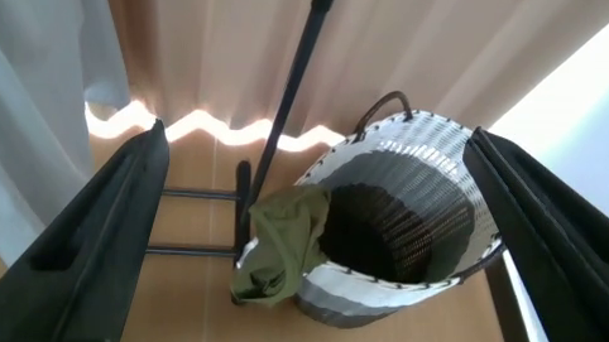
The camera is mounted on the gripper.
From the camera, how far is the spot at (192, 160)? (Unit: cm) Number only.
107.2
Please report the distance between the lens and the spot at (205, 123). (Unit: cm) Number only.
112.8
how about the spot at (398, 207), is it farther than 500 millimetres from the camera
yes
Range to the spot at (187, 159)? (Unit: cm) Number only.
106.9
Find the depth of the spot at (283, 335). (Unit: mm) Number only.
974
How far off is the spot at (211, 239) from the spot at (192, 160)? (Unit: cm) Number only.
21.5
